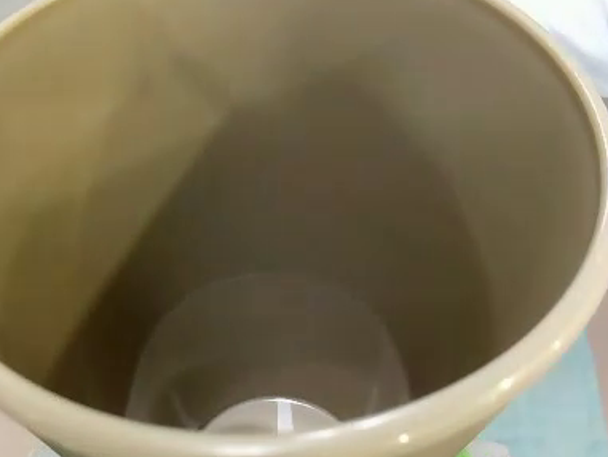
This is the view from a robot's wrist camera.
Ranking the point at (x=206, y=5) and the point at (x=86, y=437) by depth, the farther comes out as the point at (x=206, y=5).
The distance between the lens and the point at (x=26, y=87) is 9 centimeters.
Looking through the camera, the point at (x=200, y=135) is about 12 centimeters away.
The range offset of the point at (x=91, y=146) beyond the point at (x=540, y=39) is 3 centimeters.
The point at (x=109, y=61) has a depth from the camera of 10 centimeters.
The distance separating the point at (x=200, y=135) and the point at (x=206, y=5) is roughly 3 centimeters.
